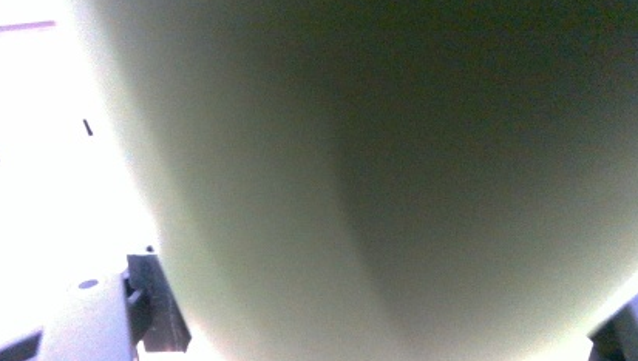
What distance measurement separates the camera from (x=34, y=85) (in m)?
1.37

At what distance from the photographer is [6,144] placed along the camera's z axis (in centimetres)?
163.3

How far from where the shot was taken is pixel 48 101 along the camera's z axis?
1507 millimetres

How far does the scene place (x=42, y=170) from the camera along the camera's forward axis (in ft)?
4.97

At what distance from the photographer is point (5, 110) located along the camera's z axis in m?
1.44

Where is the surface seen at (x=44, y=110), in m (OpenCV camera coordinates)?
(-1.300, -0.332, 1.551)

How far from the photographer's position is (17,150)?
1666mm

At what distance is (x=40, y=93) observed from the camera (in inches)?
56.34

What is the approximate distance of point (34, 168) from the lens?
151.6cm

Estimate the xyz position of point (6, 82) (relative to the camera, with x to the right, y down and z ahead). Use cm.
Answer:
(-121.7, -38.3, 128.1)

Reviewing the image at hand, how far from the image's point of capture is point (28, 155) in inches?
65.43
